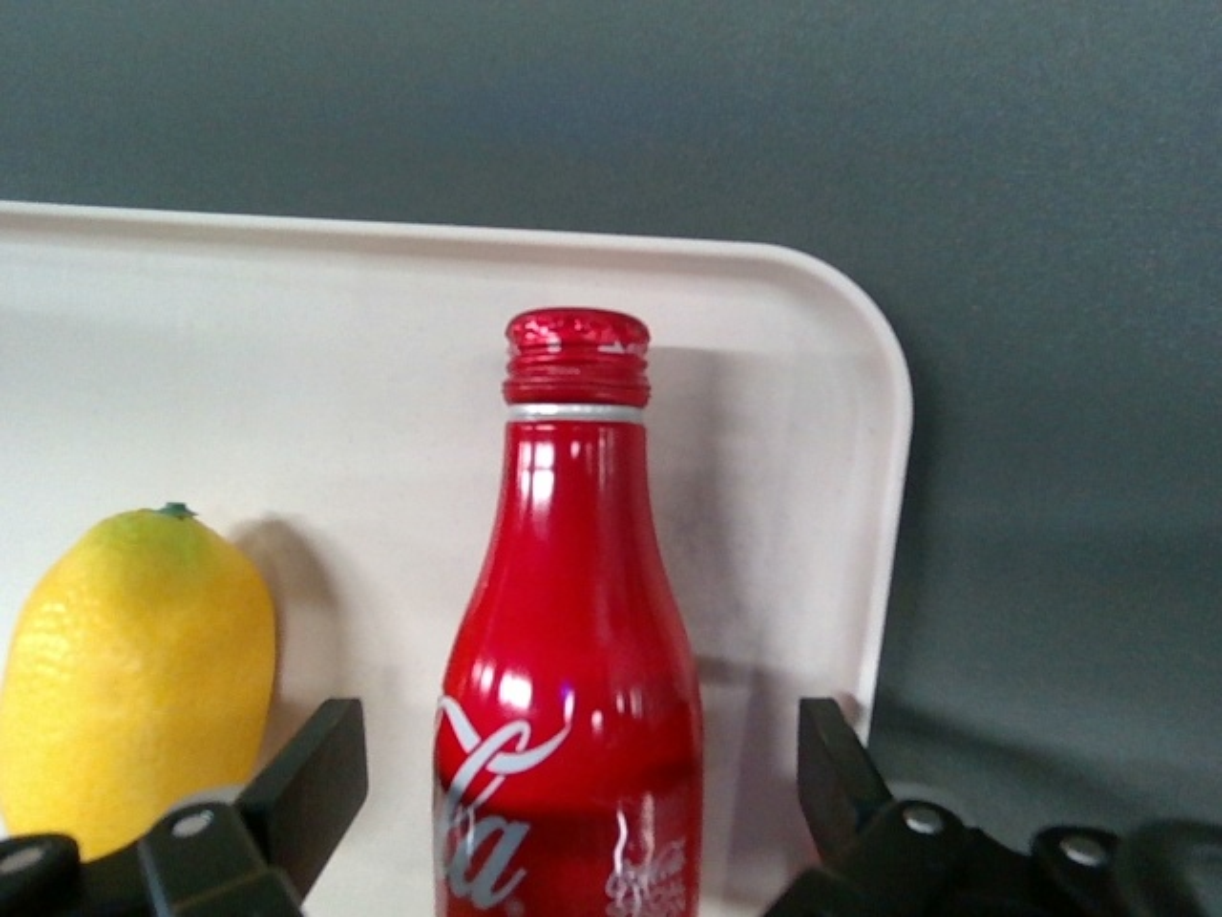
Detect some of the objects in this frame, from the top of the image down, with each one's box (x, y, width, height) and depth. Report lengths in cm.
white tray: [0, 203, 911, 714], 19.3 cm
red Coca-Cola bottle: [433, 308, 270, 609], 12.5 cm
yellow lemon: [0, 504, 275, 356], 14.6 cm

